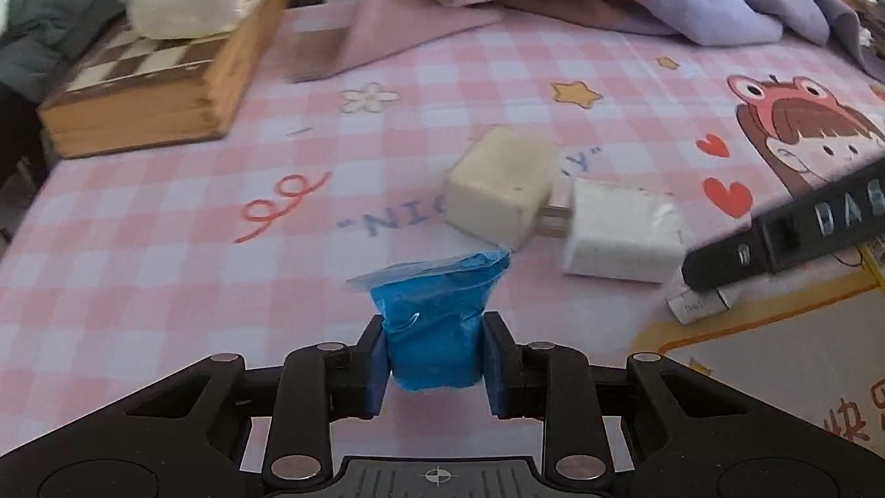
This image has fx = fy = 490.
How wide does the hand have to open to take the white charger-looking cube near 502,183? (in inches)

Approx. 1.8 in.

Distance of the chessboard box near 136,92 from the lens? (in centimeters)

Approx. 25.8 cm.

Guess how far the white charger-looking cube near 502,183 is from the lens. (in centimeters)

Approx. 21.7 cm.

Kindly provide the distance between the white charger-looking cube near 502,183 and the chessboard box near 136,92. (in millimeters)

Approx. 232 mm.

